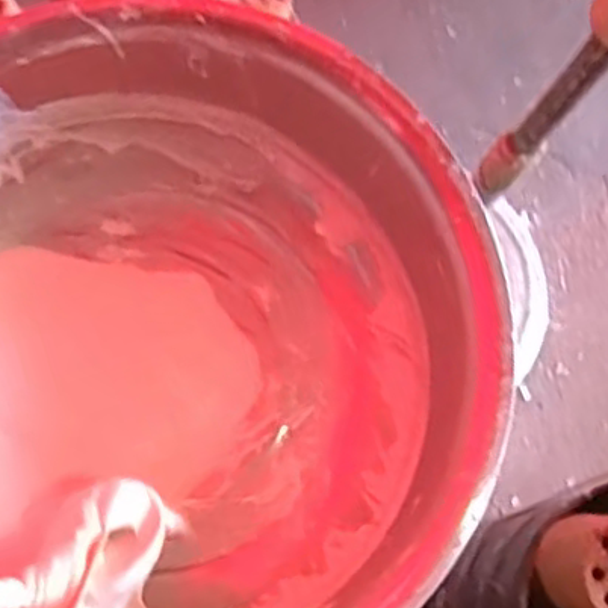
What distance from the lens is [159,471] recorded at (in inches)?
28.28

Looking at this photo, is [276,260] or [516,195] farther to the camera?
[516,195]

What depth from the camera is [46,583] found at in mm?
514

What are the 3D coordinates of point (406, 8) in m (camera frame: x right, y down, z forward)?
(0.165, -0.502, 1.575)

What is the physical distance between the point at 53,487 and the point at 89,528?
13.8cm

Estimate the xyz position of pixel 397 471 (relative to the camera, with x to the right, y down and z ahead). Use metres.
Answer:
(0.073, 0.135, 0.701)

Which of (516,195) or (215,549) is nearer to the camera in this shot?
(215,549)

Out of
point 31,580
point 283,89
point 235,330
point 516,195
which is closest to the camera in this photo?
point 31,580

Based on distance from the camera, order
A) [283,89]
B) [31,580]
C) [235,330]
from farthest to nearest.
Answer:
[235,330]
[283,89]
[31,580]

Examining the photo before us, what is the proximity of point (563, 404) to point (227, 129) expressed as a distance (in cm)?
85.3

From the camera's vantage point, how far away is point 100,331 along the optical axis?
75.6cm

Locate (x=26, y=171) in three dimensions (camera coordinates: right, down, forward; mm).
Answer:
(-249, -119, 756)

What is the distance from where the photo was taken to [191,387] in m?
0.748

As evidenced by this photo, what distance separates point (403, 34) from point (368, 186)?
0.941m

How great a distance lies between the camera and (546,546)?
2.814 feet

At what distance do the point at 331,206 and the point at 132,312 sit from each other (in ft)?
0.652

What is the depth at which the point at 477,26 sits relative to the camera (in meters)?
1.587

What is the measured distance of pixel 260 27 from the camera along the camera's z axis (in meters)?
0.660

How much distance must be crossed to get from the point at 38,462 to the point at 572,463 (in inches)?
36.17

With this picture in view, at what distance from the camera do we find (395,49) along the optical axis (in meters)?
1.561

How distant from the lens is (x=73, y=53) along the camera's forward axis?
66.9 centimetres

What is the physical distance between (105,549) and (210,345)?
0.800 ft

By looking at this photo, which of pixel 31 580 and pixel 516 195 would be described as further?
pixel 516 195
